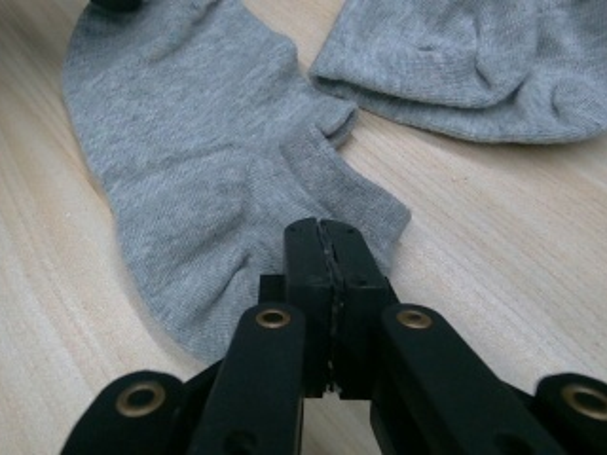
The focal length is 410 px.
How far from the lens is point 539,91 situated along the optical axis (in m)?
0.133

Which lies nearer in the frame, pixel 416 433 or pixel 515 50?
pixel 416 433

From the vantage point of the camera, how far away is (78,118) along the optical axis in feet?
0.428

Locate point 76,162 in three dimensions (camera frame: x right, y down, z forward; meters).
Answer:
(-0.075, -0.022, 0.132)

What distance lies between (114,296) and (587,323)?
12.7 cm

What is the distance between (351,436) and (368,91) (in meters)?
0.104

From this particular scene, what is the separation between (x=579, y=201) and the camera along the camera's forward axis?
4.94 inches

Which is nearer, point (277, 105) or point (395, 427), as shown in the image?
point (395, 427)

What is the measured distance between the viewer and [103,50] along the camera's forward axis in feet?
0.464

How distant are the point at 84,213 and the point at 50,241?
0.013 metres

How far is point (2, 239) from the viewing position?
12.2 cm

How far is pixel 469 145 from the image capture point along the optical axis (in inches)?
5.30

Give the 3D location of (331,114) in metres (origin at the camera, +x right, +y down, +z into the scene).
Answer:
(0.008, -0.035, 0.129)

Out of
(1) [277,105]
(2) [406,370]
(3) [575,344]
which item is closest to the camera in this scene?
(2) [406,370]

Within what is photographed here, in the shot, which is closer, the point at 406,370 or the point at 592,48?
the point at 406,370

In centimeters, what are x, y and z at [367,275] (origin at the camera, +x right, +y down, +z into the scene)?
(1.1, 0.9, 7.4)

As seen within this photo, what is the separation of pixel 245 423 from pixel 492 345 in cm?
8.1

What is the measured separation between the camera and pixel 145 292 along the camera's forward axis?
0.319 ft

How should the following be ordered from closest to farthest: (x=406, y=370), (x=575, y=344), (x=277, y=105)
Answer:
1. (x=406, y=370)
2. (x=575, y=344)
3. (x=277, y=105)

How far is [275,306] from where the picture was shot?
72 millimetres

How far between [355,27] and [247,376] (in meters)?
0.121

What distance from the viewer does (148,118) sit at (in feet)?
0.416
